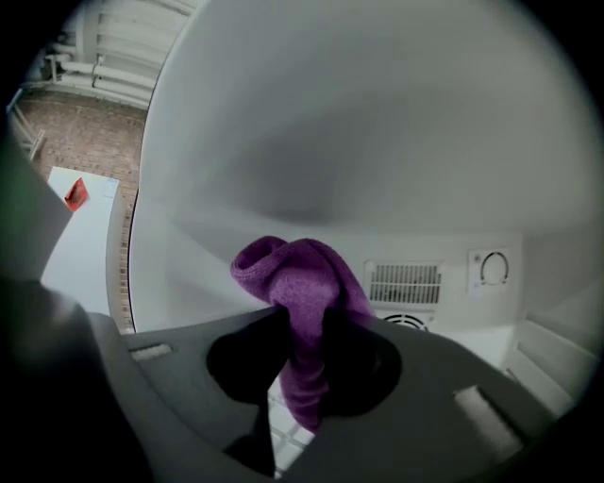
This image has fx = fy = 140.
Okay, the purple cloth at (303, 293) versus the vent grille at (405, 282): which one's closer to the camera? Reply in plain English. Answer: Between the purple cloth at (303, 293) and the vent grille at (405, 282), the one more in the foreground is the purple cloth.
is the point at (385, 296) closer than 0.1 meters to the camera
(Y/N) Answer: N
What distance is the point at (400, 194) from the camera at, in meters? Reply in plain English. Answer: The distance from the camera to the point at (400, 194) is 0.151 meters.
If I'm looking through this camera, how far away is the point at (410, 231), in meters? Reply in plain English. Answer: Seen from the camera, the point at (410, 231) lies at a depth of 0.143 meters.
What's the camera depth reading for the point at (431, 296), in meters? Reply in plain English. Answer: The estimated depth of the point at (431, 296) from the camera is 0.125 meters.
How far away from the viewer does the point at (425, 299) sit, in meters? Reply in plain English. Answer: From the viewpoint of this photo, the point at (425, 299) is 0.129 meters away.
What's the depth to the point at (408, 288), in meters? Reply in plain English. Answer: The point at (408, 288) sits 0.139 meters from the camera.
